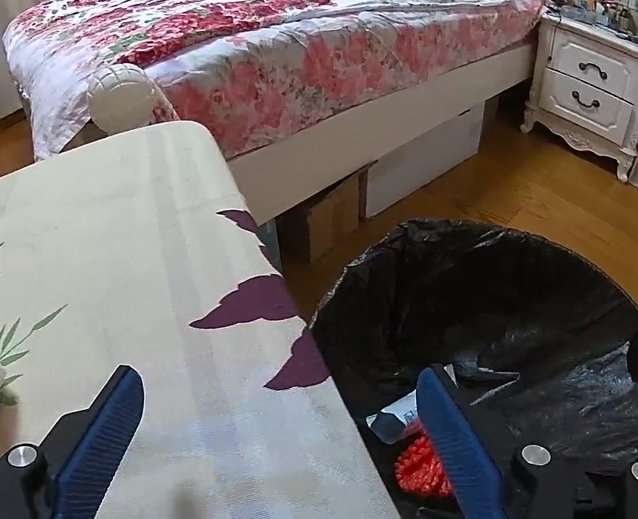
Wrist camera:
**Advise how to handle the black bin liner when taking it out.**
Gather the rim together and lift it slowly so the thin plastic doesn't tear.

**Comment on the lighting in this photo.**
Bright enough to see, with a dark bin interior

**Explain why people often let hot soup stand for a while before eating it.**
They let it cool so that it doesn't burn their mouth.

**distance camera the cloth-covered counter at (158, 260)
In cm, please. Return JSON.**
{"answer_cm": 19.7}

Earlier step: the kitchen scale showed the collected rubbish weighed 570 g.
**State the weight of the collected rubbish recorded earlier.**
The collected rubbish weighed 570 g.

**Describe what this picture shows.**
A gripper with blue-padded fingers is beside a cloth-covered surface and above a bin with a black liner, with a floral-covered bed and a white nightstand behind.

